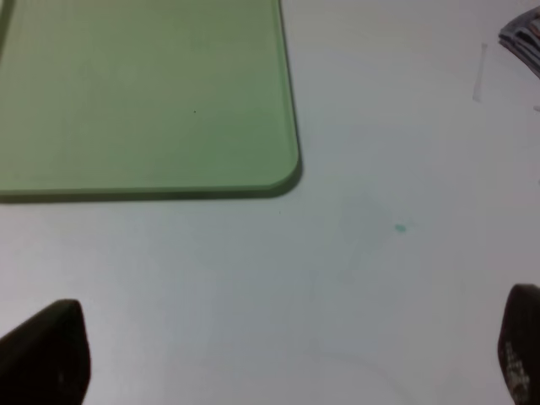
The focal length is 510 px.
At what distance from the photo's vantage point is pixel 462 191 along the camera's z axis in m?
0.441

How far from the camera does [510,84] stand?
515 mm

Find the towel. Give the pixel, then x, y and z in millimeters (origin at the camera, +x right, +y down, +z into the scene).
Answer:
[525, 40], at (261, -163, 530)

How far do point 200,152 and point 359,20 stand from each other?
0.792ft

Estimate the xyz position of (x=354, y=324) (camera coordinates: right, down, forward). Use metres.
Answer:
(0.061, 0.090, 0.371)

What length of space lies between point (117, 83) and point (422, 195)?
287 mm

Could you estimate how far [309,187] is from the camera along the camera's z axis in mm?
429

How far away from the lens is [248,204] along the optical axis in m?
0.416

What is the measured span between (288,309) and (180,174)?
14.2cm

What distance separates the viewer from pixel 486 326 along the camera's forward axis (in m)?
0.379

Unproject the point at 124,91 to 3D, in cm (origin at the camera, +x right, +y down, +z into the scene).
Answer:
(-13.0, -9.7, 46.3)

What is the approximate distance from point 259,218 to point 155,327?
0.378 ft

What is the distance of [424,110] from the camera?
48.7 centimetres

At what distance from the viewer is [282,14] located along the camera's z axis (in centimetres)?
54.1

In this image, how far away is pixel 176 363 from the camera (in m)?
0.346

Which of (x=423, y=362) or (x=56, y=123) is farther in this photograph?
(x=56, y=123)

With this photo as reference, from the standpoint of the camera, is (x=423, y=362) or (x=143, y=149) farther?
(x=143, y=149)

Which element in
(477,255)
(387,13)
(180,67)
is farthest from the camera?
(387,13)
